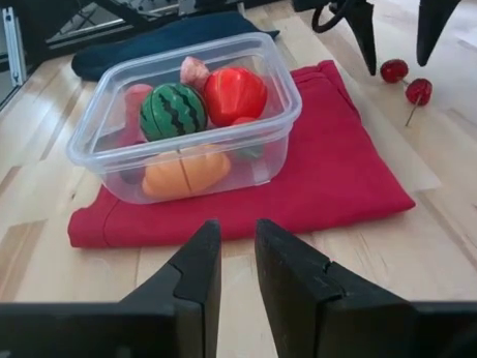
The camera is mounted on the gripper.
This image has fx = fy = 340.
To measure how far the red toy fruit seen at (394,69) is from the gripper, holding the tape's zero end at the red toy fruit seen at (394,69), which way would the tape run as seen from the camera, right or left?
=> left
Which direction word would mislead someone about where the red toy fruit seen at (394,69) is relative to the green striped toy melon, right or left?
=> left
